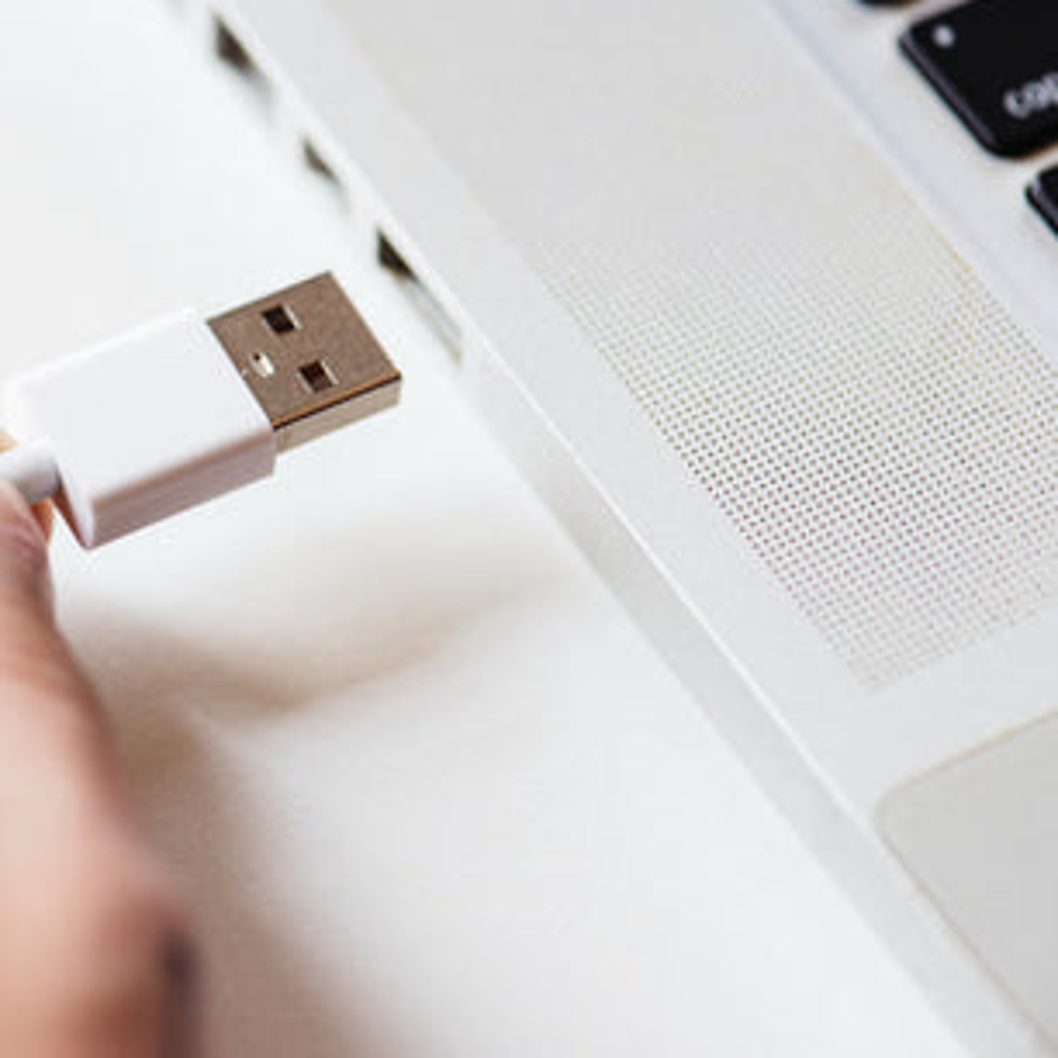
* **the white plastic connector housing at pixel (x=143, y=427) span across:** 0.7 in
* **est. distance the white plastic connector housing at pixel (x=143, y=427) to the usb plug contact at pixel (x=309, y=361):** 0.7 in
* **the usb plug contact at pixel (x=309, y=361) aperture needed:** 0.5 in
